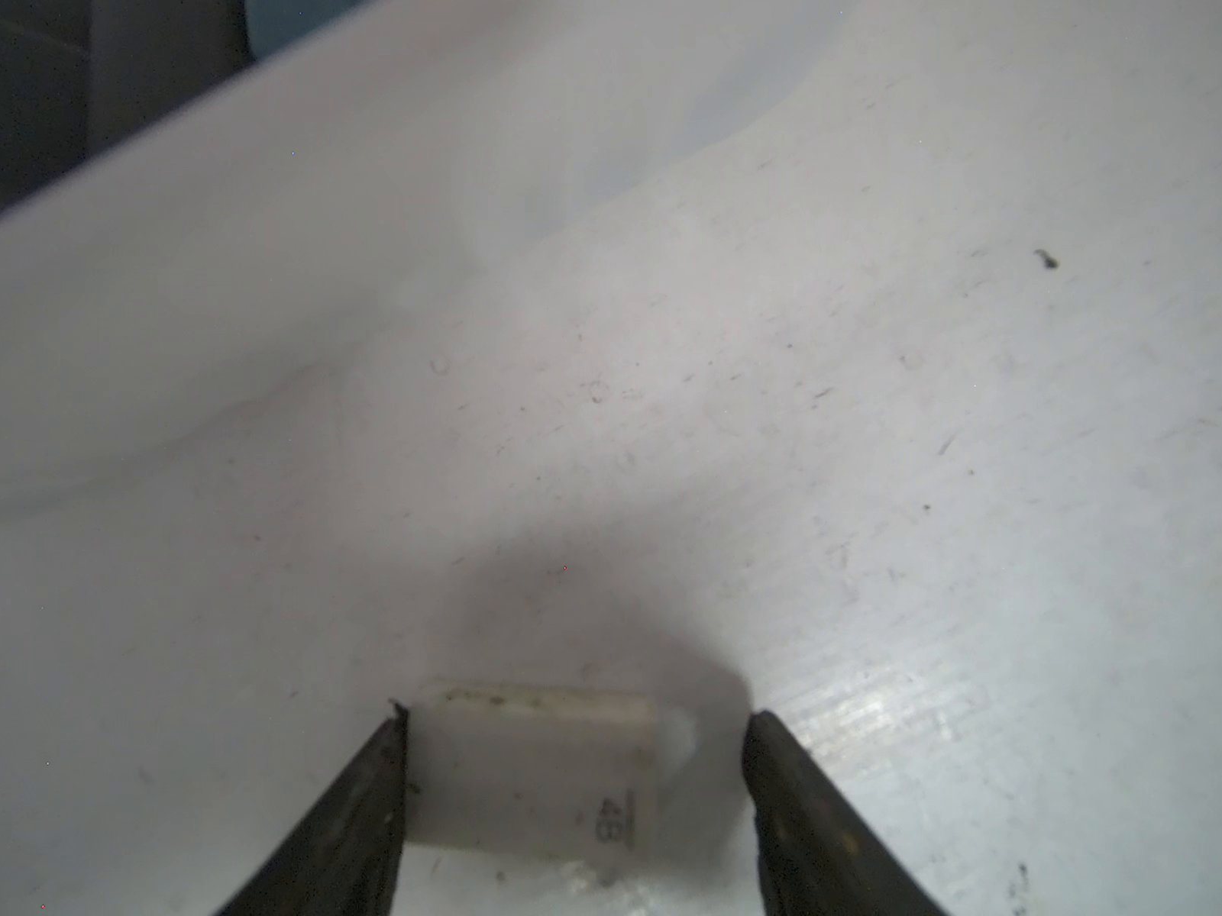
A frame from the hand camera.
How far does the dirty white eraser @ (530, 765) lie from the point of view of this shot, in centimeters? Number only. 8.7
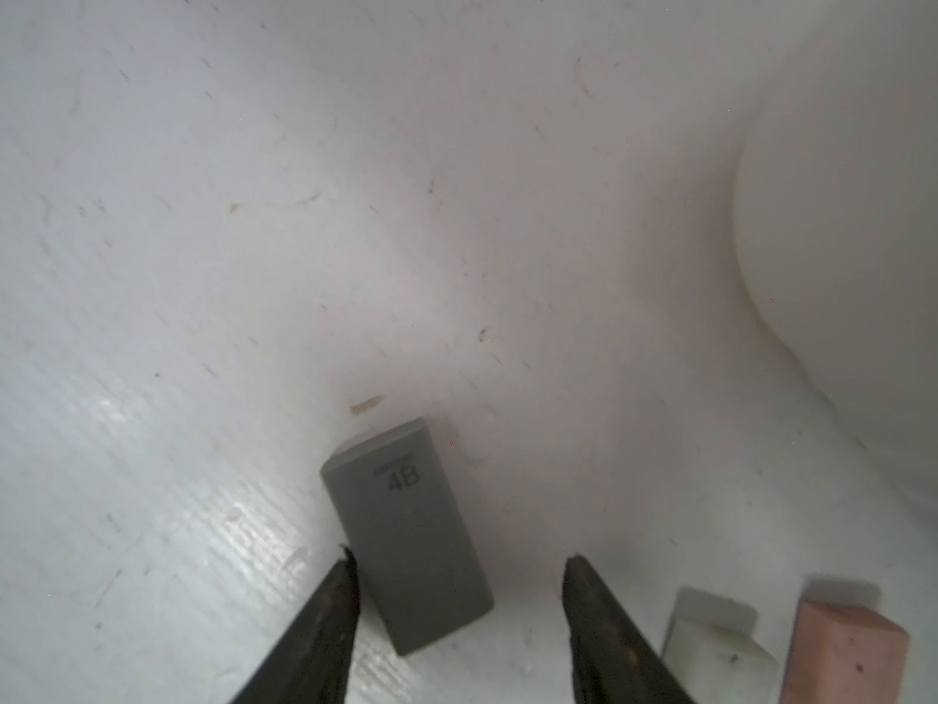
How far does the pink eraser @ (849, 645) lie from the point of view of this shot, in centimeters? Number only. 10.4
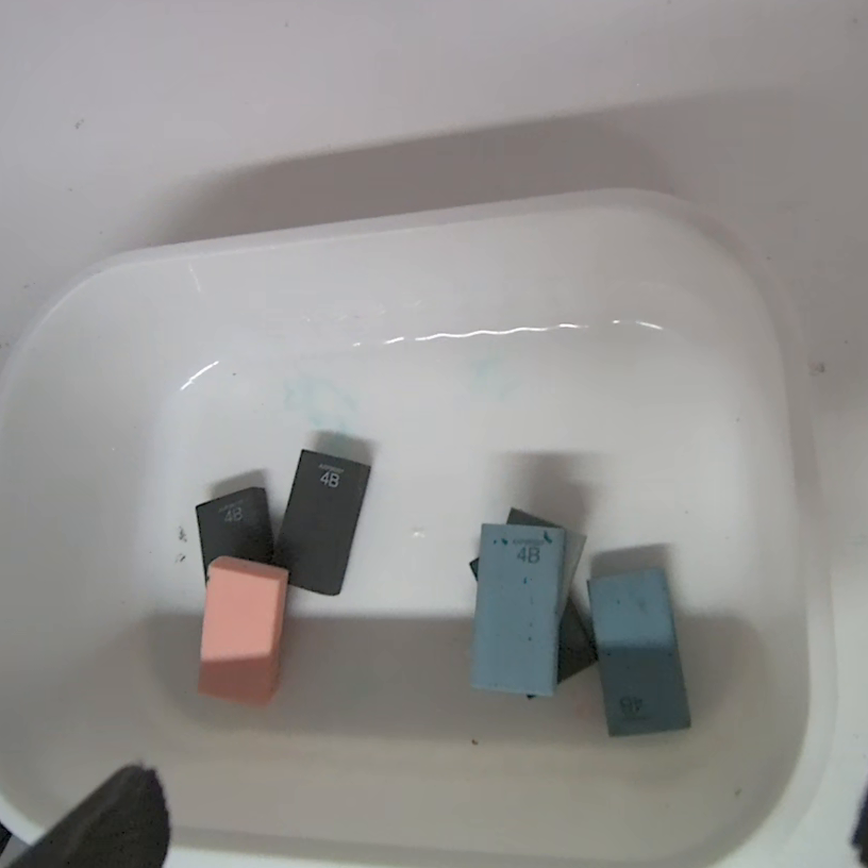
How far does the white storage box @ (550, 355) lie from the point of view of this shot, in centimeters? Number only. 25.4
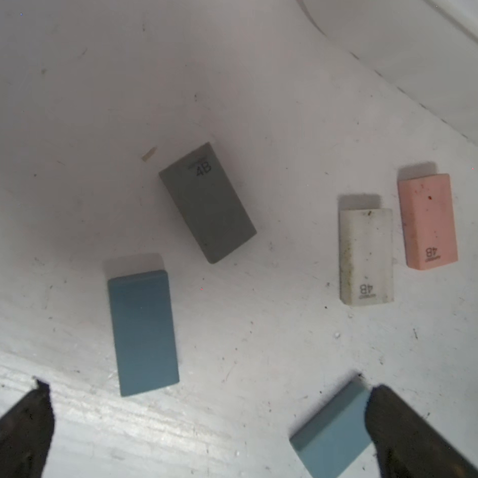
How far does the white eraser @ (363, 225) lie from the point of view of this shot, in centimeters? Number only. 16.5
